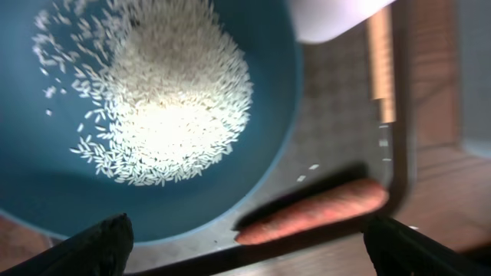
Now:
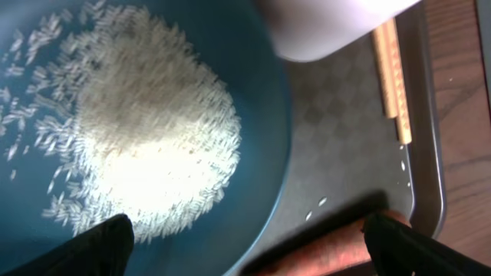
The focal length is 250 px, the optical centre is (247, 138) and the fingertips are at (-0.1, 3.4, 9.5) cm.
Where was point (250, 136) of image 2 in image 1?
[261, 99]
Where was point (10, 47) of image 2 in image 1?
out of view
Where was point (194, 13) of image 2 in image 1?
out of view
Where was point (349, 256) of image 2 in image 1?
[333, 212]
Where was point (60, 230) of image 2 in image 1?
[85, 165]
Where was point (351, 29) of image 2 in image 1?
[352, 14]
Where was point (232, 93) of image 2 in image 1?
[248, 62]
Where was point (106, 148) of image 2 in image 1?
[135, 97]
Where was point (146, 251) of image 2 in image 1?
[159, 192]
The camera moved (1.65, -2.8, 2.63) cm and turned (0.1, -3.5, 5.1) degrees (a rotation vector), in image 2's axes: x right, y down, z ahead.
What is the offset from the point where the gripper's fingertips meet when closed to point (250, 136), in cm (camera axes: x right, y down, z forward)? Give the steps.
In image 1: (261, 99)
Lens distortion: small
Corrected for the turn = (261, 99) rotated by (-0.1, 3.5, -5.1) degrees = (273, 97)
Parallax in y = 97 − 136 = -39 px
Pixels from centre = 97 − 138 = -41 px
Depth = (focal length × move down − pixels from centre × move ahead) ÷ parallax = (250 × (-2.8) − (-41) × 2.63) ÷ (-39) = (-700 − (-107.83)) ÷ (-39) = -592.17 ÷ (-39) = 15.2 cm
Right of the camera = (x − centre x) × depth ÷ focal length = (250 − 247) × 15.2 ÷ 250 = 0.2 cm
Down from the camera = (y − centre y) × depth ÷ focal length = (136 − 138) × 15.2 ÷ 250 = -0.1 cm
Offset = (right, down, depth) − fingertips = (0.2, -0.1, 15.2) − (-0.1, 3.4, 9.5) = (0.3, -3.5, 5.7) cm
Would the fingertips close on that exact spot? no
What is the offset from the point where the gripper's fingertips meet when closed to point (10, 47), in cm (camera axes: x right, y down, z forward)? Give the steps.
In image 1: out of view, so can't triangulate
Depth by eye ≈ 13.7 cm
Right of the camera ≈ -13.2 cm
Down from the camera ≈ -5.0 cm
Offset = (right, down, depth) − fingertips = (-13.2, -5.0, 13.7) − (-0.1, 3.4, 9.5) = (-13.1, -8.4, 4.2) cm
Would the fingertips close on that exact spot? no
